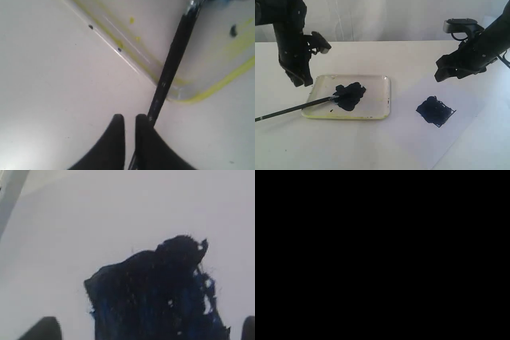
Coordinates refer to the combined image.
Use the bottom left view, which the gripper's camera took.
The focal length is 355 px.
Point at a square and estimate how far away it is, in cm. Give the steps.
Position in the image: (155, 312)
Opposite edges: (95, 335), (215, 290)
Size in the image = √((215 − 95)² + (335 − 290)²) = 128 px
Physical size ≈ 9.3 cm
Distance = focal length × physical size ÷ size in the image = 355 × 9.3 ÷ 128 = 25.8 cm
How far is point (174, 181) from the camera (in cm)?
26.3
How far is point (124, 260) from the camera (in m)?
0.263
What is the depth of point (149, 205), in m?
0.264
